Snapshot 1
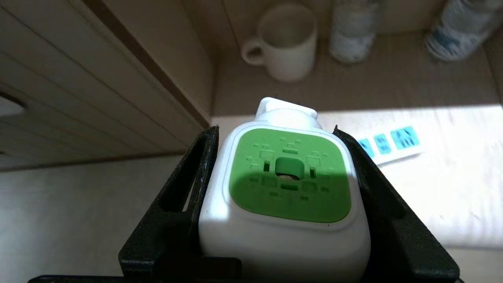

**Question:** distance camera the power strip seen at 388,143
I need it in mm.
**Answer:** 392 mm

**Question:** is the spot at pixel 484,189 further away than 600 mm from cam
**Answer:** no

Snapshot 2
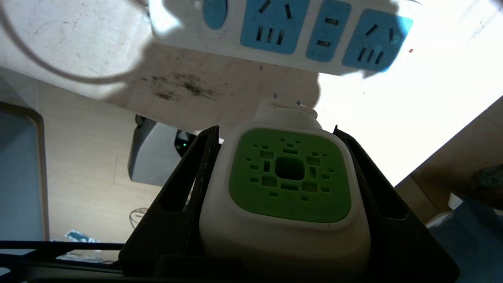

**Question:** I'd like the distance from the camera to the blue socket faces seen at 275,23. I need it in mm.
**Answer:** 149 mm

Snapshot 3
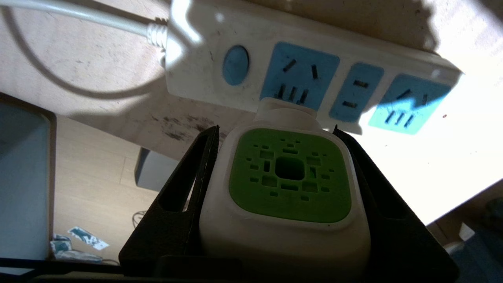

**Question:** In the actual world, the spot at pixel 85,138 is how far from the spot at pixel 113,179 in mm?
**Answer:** 233 mm

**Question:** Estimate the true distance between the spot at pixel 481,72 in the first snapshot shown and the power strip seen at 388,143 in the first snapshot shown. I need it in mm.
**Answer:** 199 mm

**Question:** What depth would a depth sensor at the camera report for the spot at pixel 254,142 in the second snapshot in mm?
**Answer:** 95 mm

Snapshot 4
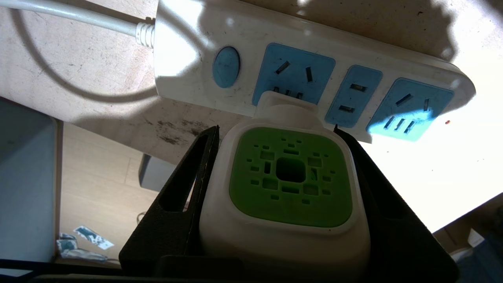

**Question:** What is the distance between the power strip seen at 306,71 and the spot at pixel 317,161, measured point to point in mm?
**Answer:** 57 mm

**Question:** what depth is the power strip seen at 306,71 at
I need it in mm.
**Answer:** 128 mm

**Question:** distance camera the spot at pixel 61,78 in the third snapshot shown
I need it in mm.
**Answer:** 167 mm

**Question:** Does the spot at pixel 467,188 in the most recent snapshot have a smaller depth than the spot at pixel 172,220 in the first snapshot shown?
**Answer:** no

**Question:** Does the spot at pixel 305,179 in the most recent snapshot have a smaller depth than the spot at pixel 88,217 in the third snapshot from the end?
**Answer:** yes

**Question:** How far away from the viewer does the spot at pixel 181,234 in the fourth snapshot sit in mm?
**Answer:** 79 mm

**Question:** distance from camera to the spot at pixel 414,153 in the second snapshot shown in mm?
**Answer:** 257 mm

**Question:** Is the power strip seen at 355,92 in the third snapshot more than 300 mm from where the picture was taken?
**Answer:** no

